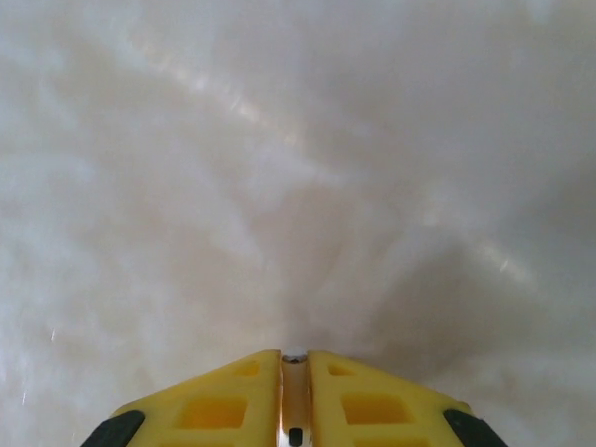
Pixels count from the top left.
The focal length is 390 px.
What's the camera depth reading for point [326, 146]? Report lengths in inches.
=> 3.5
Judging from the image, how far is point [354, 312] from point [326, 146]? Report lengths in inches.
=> 1.6
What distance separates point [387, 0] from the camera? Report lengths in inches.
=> 3.1
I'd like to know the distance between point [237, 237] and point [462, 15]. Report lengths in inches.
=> 2.7
